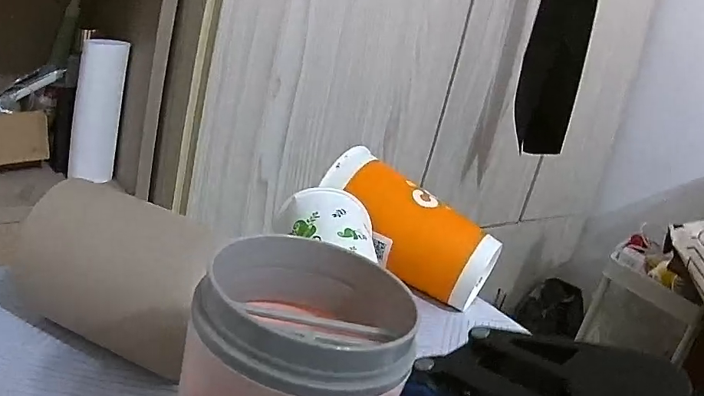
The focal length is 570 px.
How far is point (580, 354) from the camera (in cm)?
17.3
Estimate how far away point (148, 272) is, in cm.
24.8
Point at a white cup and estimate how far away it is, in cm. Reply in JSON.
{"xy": [332, 216], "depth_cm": 35.1}
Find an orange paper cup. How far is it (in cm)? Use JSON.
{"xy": [430, 248], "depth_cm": 40.1}
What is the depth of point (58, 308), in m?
0.264
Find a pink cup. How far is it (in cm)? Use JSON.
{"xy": [260, 393], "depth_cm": 12.6}
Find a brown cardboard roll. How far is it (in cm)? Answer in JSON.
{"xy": [110, 265], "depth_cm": 25.0}
